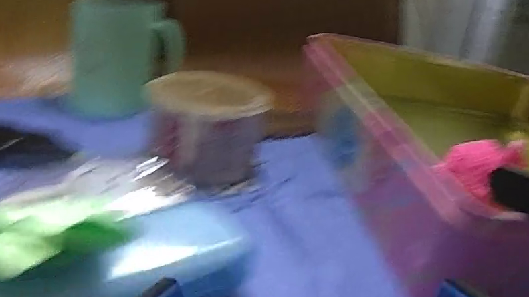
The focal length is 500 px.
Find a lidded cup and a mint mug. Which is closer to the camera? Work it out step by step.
Lidded cup: pixel (208, 129), depth: about 32.2 cm
Mint mug: pixel (115, 59), depth: about 40.9 cm
Depths: 32.2 < 40.9
Closer: lidded cup
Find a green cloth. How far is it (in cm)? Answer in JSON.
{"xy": [31, 239], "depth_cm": 16.4}
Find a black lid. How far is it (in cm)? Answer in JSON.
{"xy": [3, 141], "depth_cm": 30.8}
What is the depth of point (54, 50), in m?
0.469
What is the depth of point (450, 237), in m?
0.246
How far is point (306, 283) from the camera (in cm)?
26.1
